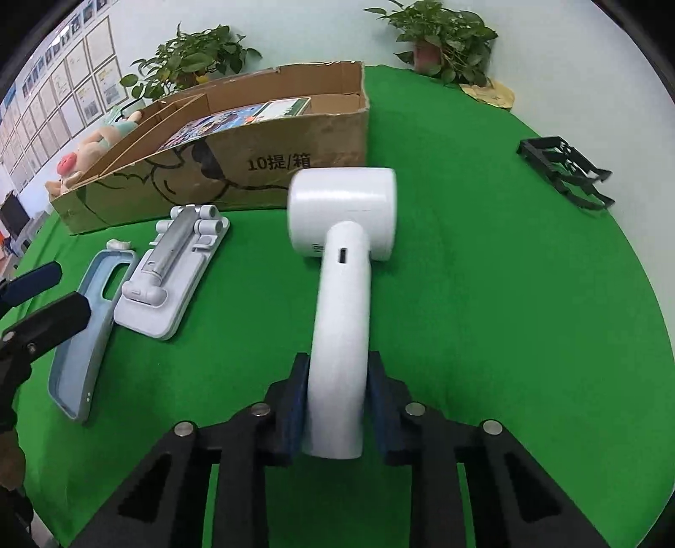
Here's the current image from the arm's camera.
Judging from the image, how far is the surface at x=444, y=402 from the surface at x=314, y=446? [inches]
2.8 in
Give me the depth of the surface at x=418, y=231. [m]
0.184 m
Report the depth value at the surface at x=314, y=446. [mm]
89 mm
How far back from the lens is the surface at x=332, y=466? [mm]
103 mm
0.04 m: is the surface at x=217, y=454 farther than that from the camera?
yes
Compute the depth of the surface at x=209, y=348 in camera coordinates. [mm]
137 mm
